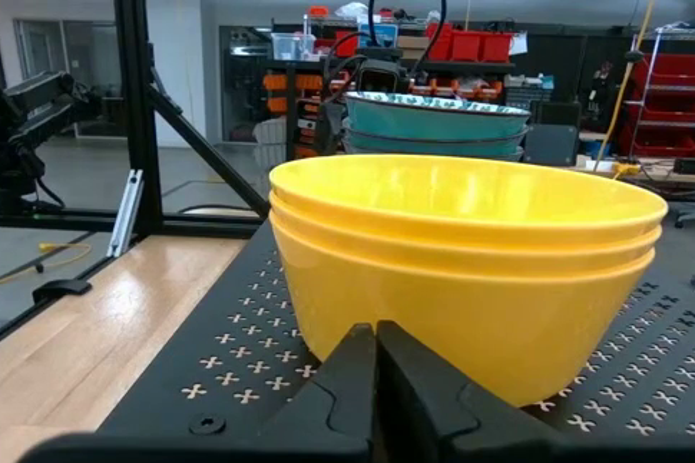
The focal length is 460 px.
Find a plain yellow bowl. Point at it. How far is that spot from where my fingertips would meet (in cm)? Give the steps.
Where the fingertips would meet: at (369, 337), depth ≈ 10.9 cm
Plain yellow bowl: at (442, 199), depth ≈ 20.9 cm
Forward = object depth − fingertip depth = 20.9 − 10.9 = 10.0 cm
Right of the fingertips ≈ 4.3 cm
Down from the fingertips ≈ -4.5 cm
Straight-line distance = √(forward² + right² + down²) = √(10.0² + 4.3² + (-4.5)²) = 11.8 cm
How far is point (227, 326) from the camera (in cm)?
17.8
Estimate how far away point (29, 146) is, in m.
0.740
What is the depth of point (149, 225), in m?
0.747
